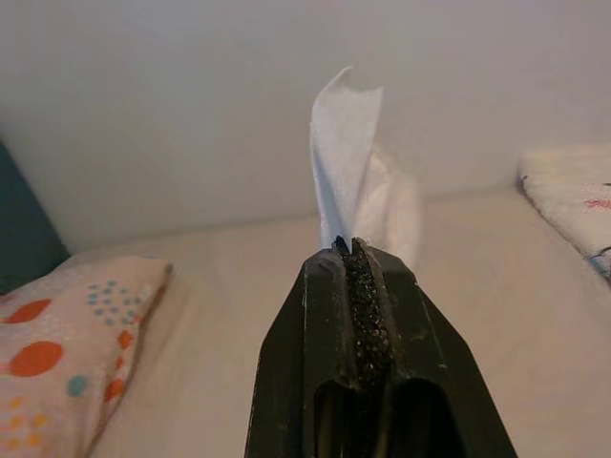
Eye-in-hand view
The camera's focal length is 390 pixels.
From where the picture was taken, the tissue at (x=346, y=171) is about 0.116 meters away.
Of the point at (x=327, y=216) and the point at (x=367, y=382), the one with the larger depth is the point at (x=327, y=216).
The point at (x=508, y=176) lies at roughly 0.976 meters from the camera.
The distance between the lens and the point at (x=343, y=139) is 0.122 meters.
